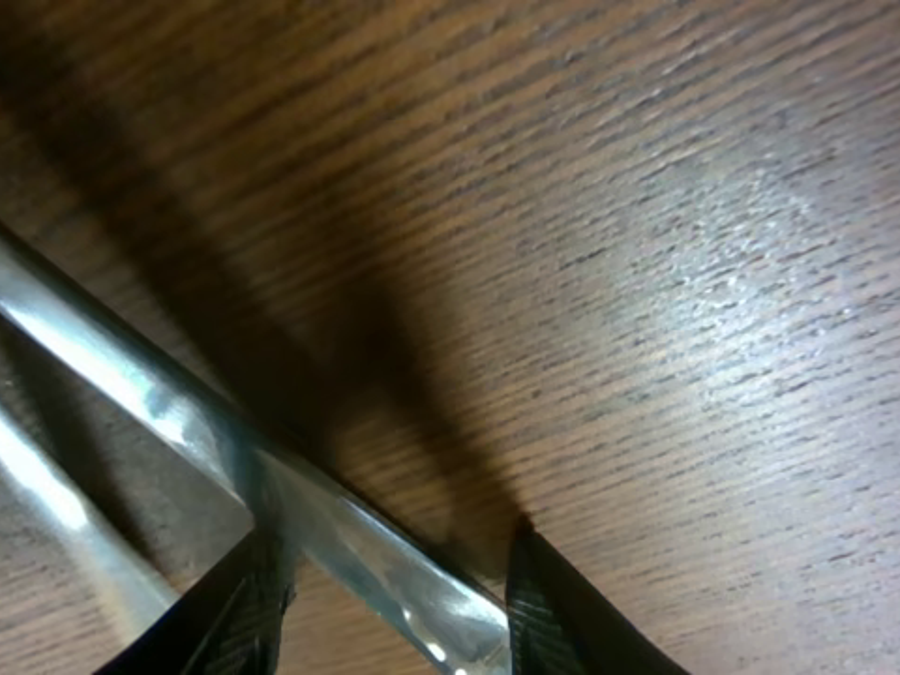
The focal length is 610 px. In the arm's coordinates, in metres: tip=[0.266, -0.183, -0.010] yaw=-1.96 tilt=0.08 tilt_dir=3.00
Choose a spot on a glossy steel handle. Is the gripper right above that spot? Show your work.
Glossy steel handle: pixel (134, 375)
Where the gripper would land: (388, 556)
Gap right in the image ≈ -0.033 m
Gap up in the image ≈ 0.033 m
Image right, in the arm's axes = (cos(yaw), sin(yaw)) = (cos(-1.96), sin(-1.96)) = (-0.379, -0.925)
Image up, in the arm's axes = (-sin(yaw), cos(yaw)) = (0.925, -0.379)
Move = gap right × image right + gap up × image up = -0.033 × (-0.379, -0.925) + 0.033 × (0.925, -0.379) = (0.043, 0.018) m
New position = tip + move = (0.266, -0.183) + (0.043, 0.018) = (0.309, -0.165) m
Distance to move = √(0.043² + 0.018²) = 0.047 m
Lined up (within 0.02 m)? 0.047 ≥ 0.02, so no
